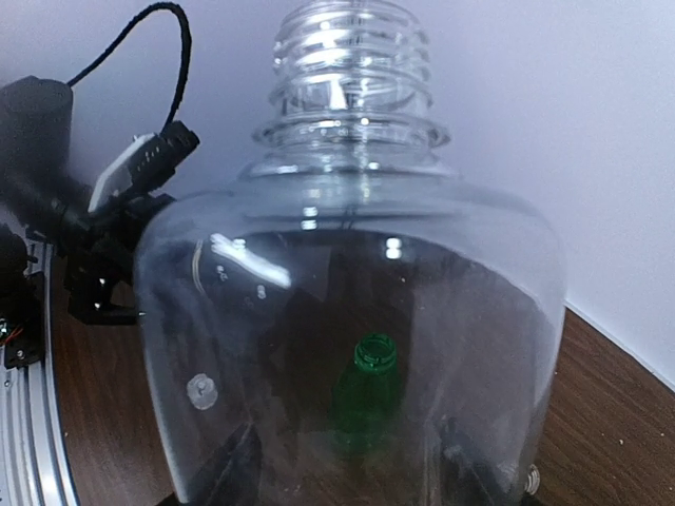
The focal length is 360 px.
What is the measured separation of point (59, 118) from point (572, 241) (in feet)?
2.15

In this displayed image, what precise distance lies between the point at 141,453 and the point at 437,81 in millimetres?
738

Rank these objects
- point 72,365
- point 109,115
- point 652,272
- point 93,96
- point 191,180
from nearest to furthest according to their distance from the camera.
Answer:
point 72,365
point 652,272
point 93,96
point 109,115
point 191,180

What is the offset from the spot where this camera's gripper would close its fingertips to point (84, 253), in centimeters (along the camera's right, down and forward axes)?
(-17.8, -5.3, 10.9)

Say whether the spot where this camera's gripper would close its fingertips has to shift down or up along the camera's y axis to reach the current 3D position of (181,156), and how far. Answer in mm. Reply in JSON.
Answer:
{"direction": "up", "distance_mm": 120}

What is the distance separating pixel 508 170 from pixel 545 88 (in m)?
0.16

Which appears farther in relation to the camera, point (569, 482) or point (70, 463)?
point (569, 482)

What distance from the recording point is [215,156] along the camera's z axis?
68.8 centimetres

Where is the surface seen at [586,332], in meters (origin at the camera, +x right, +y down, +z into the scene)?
(0.382, 0.128, 0.460)

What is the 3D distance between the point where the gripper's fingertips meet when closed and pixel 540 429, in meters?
0.37

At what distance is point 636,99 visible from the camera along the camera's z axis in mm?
344

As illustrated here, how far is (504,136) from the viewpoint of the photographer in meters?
0.55

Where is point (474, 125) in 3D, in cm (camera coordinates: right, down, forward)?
(23.6, -22.5, 58.7)

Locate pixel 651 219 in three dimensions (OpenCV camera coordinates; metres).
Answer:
(0.442, -0.045, 0.378)

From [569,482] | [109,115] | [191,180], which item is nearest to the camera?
[569,482]

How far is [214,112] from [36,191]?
0.49 m

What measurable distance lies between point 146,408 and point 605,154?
68.7 cm

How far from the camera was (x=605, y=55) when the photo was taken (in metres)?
0.36

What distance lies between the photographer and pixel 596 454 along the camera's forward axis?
30.2 centimetres

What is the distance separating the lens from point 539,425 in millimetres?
344

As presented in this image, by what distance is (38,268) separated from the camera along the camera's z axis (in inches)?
19.15

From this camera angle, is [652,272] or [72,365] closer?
[72,365]

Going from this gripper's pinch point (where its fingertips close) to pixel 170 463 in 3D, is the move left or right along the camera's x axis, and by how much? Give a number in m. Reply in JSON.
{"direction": "left", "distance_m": 0.176}

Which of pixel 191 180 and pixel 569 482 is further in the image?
pixel 191 180

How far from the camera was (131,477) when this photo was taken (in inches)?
10.51

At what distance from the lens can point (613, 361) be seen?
41.3 cm

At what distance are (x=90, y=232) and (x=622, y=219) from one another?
628 millimetres
